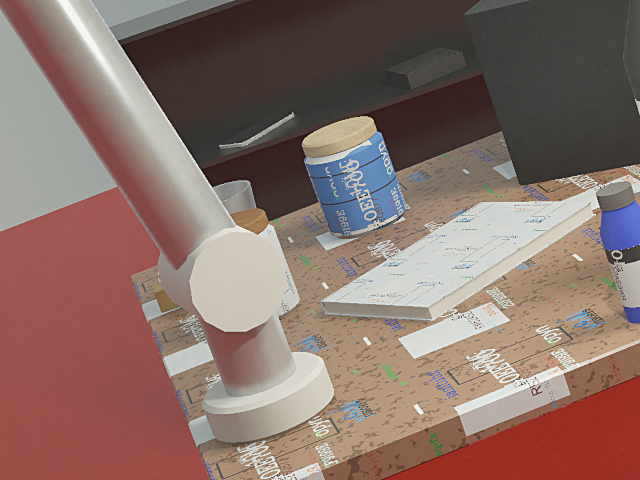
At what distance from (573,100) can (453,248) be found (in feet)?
0.74

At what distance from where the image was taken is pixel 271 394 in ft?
5.83

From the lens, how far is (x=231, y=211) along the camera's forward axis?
2150 mm

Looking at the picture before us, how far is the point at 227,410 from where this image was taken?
178.1cm

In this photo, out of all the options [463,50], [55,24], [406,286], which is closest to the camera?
[55,24]

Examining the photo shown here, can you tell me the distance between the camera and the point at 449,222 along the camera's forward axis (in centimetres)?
213.9

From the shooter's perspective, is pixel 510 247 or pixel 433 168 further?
pixel 433 168

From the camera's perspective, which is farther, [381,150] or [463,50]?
[463,50]

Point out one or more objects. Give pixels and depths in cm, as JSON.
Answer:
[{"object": "bottle", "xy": [622, 242], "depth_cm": 171.7}, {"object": "jar", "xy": [353, 178], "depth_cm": 222.4}]

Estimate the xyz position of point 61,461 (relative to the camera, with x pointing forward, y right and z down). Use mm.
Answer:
(4273, -522, 447)

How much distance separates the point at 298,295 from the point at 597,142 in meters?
0.35

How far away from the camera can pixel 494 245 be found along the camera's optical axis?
201.8 centimetres

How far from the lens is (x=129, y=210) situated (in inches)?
239.94

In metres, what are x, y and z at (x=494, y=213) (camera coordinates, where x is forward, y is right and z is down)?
(2.115, 0.174, -0.026)

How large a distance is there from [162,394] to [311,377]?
2.69 meters

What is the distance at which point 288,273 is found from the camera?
6.830ft

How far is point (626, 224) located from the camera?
1.72m

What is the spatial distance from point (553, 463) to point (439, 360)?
1677mm
